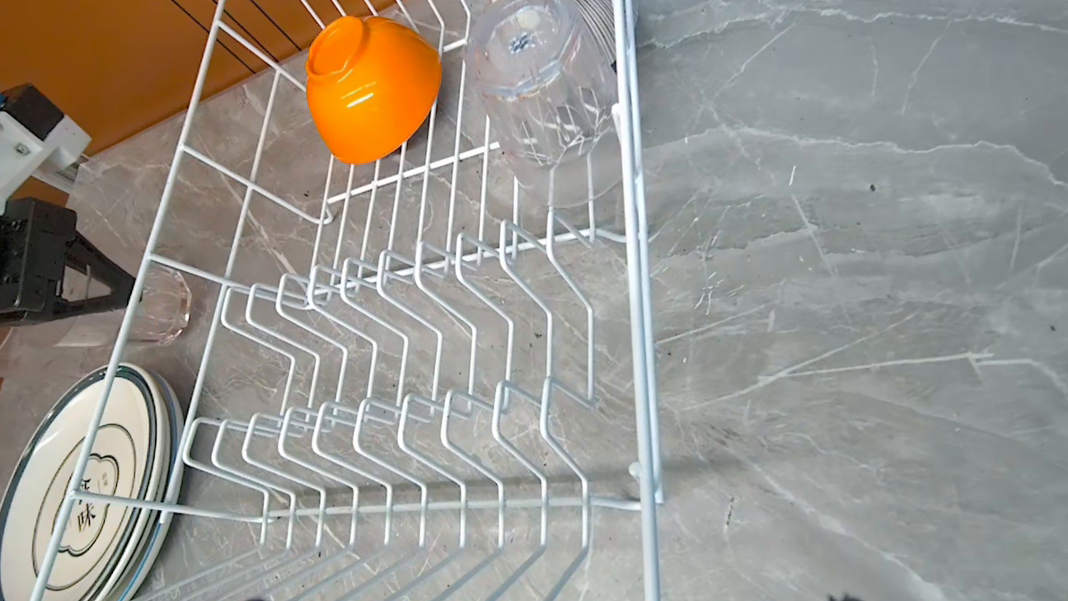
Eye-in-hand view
**Would moving the upturned orange bowl seen at (372, 89) left or right bring it to the horizontal centre of the image?**
Right.

**From what you can see, is the upturned orange bowl seen at (372, 89) narrow enough to fit between fingers opened to 6 centimeters?**
No.

